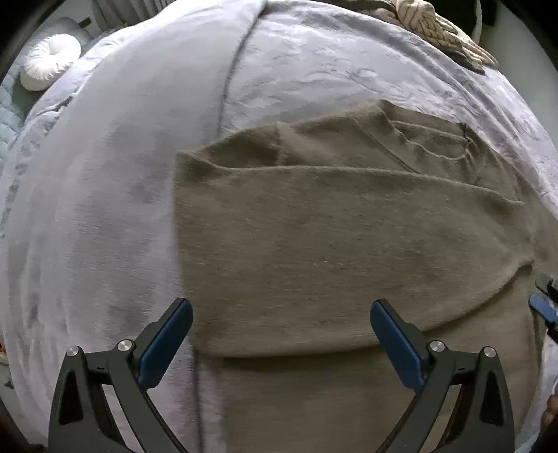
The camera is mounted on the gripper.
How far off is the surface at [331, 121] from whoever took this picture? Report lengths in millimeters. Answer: 181 mm
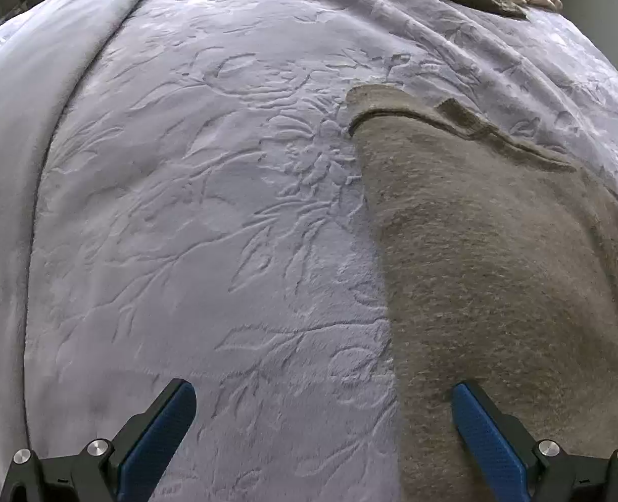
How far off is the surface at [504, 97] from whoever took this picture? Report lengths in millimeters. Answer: 190 mm
